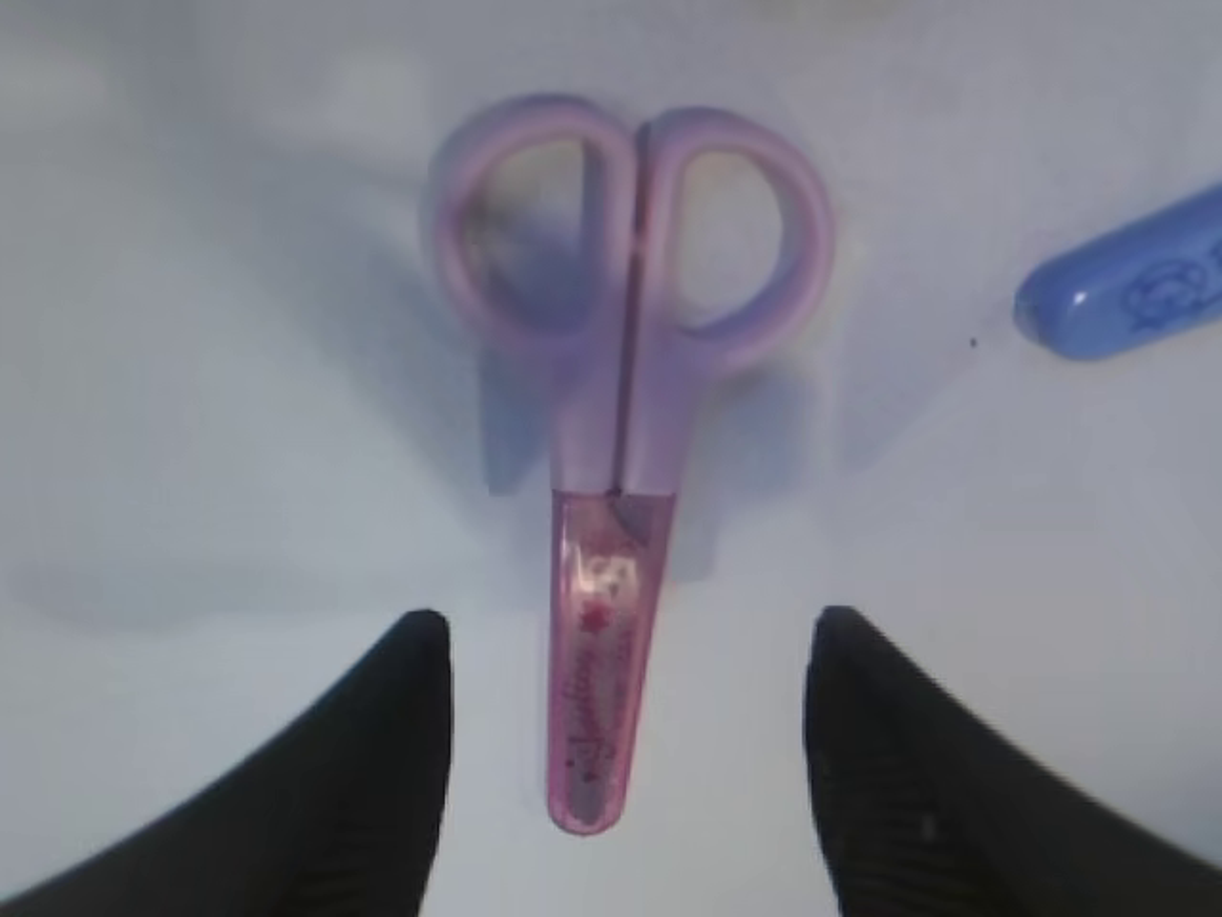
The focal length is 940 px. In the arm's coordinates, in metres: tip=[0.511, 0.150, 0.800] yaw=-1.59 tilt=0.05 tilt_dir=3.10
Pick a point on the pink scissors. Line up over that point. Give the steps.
Pink scissors: at (631, 373)
Going straight down, the gripper lands at: (630, 574)
Offset right in the image ≈ 0.000 m
Offset up in the image ≈ 0.033 m
Image right, in the arm's axes = (cos(yaw), sin(yaw)) = (cos(-1.59), sin(-1.59)) = (-0.019, -1.000)
Image up, in the arm's axes = (-sin(yaw), cos(yaw)) = (1.000, -0.019)
Move = offset right × image right + offset up × image up = 0.000 × (-0.019, -1.000) + 0.033 × (1.000, -0.019) = (0.033, -0.001) m
Goal = tip + move = (0.511, 0.150) + (0.033, -0.001) = (0.544, 0.149) m
Distance to move = √(0.033² + (-0.001)²) = 0.033 m
Lined up before the move (within 0.02 m)? 0.033 ≥ 0.02, so no
